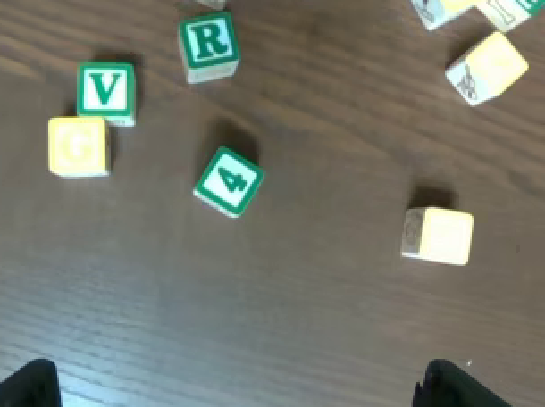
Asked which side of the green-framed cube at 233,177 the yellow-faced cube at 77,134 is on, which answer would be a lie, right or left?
right
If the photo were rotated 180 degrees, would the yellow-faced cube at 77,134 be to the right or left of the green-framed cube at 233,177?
right
